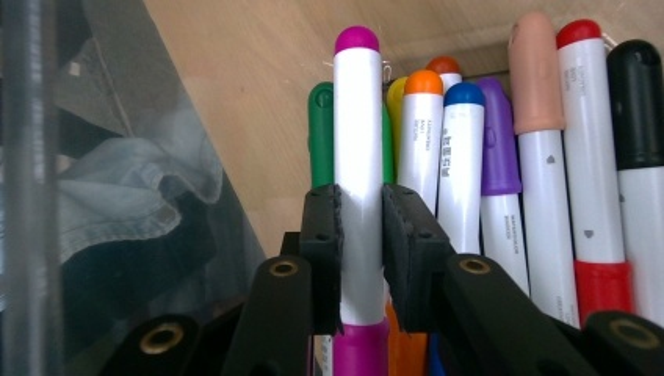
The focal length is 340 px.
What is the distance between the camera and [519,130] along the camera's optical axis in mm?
130

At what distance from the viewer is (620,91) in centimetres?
12.2

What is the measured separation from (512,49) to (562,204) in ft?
0.206

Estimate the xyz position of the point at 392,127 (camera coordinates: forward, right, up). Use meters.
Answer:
(0.143, 0.026, 0.025)

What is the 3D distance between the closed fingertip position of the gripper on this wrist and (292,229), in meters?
0.074

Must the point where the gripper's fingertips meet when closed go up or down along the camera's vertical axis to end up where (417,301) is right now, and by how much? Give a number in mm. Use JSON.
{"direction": "down", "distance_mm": 18}

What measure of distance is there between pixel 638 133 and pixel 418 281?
0.352ft

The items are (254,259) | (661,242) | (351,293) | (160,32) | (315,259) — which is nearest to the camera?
(315,259)

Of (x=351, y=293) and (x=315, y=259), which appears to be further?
(x=351, y=293)

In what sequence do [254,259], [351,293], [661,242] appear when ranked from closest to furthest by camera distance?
[351,293]
[661,242]
[254,259]

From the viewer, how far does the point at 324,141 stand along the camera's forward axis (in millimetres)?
136

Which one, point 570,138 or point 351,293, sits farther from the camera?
point 570,138

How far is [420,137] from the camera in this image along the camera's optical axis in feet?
0.440

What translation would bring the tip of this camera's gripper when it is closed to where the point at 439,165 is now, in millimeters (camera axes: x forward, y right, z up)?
(23, 34, 15)

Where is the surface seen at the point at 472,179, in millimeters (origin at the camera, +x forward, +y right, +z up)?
(130, 54, 3)

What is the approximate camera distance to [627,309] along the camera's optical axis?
0.119 metres

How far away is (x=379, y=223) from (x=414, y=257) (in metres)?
0.025

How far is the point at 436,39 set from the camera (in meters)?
0.159

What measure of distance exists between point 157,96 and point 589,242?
23.0 centimetres

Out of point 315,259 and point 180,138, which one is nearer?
point 315,259

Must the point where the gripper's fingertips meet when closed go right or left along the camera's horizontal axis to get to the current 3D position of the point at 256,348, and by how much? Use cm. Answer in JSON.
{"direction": "left", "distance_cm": 2.0}

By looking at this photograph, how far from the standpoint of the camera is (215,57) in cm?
19.5

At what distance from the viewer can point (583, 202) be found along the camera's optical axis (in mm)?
124

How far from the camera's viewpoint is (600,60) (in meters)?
0.123

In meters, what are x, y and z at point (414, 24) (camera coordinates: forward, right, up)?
(0.163, 0.040, 0.078)

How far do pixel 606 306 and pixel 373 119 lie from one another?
0.354 ft

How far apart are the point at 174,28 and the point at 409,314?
0.211 m
